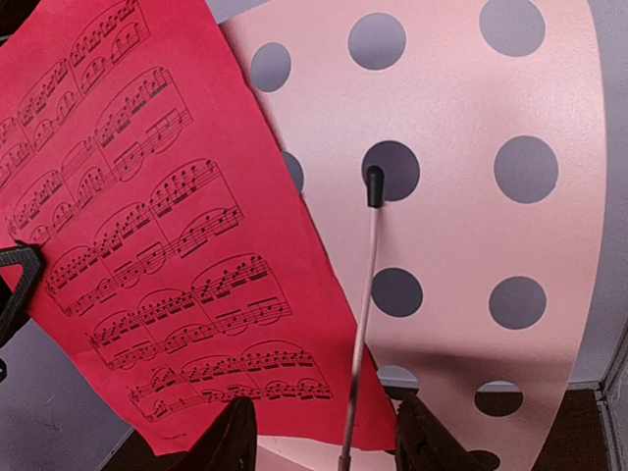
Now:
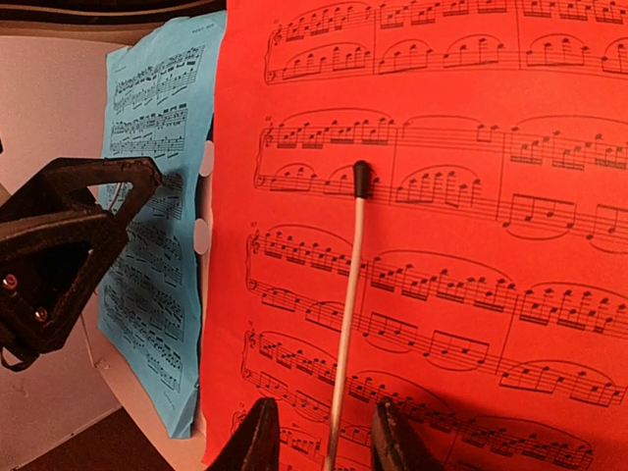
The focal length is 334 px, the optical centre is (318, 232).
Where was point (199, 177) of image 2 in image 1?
hidden
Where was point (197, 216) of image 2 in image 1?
hidden
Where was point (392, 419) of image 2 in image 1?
on the gripper
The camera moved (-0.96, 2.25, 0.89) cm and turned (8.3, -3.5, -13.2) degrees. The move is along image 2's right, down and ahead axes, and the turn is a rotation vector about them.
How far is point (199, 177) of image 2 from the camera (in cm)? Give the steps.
In image 1: hidden, so can't triangulate
Depth: about 16.1 cm
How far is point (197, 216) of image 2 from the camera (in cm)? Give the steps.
In image 1: hidden, so can't triangulate
Depth: about 16.7 cm
